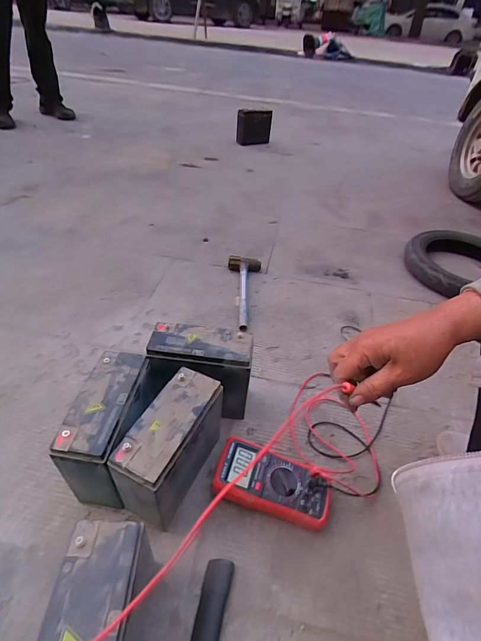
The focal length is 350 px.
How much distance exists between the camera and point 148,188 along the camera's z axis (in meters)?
1.552

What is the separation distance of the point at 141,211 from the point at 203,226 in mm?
266

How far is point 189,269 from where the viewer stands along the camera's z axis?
1.062 meters

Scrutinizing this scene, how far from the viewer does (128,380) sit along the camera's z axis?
0.526m

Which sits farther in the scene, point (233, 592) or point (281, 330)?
point (281, 330)

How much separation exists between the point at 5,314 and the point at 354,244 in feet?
3.578

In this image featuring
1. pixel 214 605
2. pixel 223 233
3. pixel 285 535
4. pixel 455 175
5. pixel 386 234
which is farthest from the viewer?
pixel 455 175

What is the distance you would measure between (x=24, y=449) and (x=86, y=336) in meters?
0.283

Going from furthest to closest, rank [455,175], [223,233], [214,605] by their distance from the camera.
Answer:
1. [455,175]
2. [223,233]
3. [214,605]

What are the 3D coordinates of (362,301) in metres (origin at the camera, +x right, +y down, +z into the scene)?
(0.347, -0.055, 1.007)

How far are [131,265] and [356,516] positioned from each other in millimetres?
843

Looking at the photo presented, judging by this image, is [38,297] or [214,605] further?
[38,297]

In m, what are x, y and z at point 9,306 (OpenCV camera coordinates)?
(-0.567, -0.034, 0.865)

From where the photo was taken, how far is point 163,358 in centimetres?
58.3

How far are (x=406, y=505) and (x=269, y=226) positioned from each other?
116.4 cm

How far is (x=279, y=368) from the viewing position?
0.788 metres

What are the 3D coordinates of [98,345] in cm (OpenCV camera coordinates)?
(-31.8, 5.5, 79.2)

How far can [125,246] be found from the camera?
1.106m

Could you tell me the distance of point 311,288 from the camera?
1027 millimetres

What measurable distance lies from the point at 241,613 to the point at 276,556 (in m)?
0.084

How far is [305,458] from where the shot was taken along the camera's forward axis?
0.637 metres

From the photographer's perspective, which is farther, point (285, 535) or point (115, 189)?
point (115, 189)

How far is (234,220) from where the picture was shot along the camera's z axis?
1.305 metres
